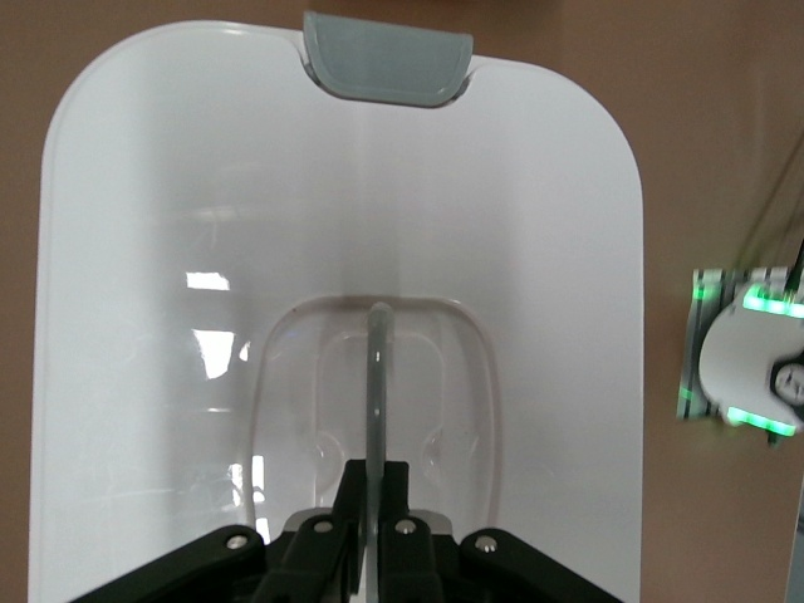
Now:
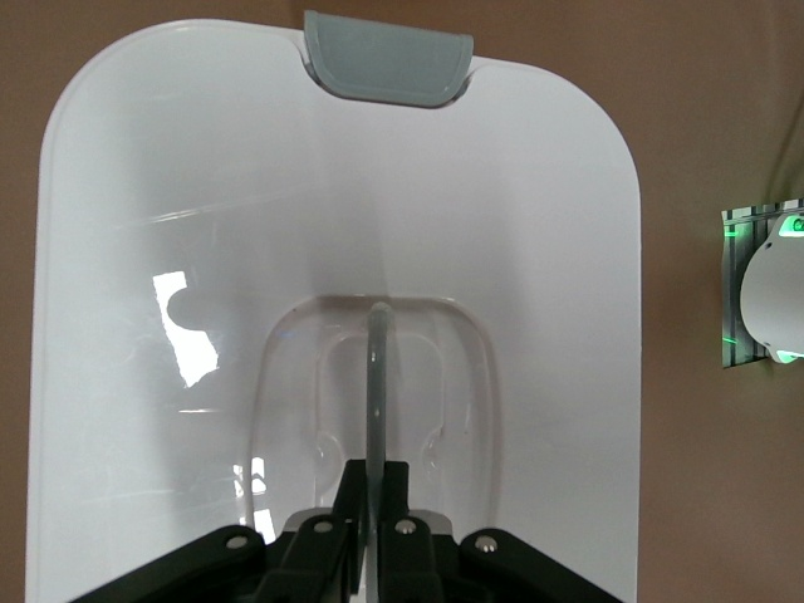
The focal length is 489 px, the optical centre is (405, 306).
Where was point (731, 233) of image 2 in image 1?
[700, 294]
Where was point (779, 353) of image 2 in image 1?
[730, 413]
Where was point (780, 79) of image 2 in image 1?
[762, 157]
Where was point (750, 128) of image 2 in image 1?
[729, 198]
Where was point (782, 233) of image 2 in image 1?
[745, 303]
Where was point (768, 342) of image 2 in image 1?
[721, 399]
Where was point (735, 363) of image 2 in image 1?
[688, 417]
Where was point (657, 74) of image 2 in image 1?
[648, 136]
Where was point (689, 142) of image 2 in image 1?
[670, 203]
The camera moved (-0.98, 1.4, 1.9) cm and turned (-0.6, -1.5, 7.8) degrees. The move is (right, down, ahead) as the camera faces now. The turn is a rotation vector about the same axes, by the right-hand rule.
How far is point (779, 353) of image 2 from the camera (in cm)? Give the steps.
In image 1: (730, 413)
Lens distortion: small
With the camera's turn undone = (730, 413) rotated by (0.6, 1.5, -7.8) degrees = (760, 363)
Parallax in x = 760 - 779 = -19 px
Pixels from centre = 760 - 405 = 355 px
Depth = (focal length * move right - pixels from centre * move ahead) / parallax = (489 * (-0.98) - 355 * 1.9) / (-19) = (-479.22 - 674.5) / (-19) = -1153.72 / (-19) = 60.7 cm
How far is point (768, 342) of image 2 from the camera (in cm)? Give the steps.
In image 1: (721, 399)
Lens distortion: small
With the camera's turn undone = (721, 399) rotated by (0.6, 1.5, -7.8) degrees = (749, 350)
Parallax in x = 749 - 768 = -19 px
Pixels from centre = 749 - 405 = 344 px
Depth = (focal length * move right - pixels from centre * move ahead) / parallax = (489 * (-0.98) - 344 * 1.9) / (-19) = (-479.22 - 653.6) / (-19) = -1132.82 / (-19) = 59.6 cm
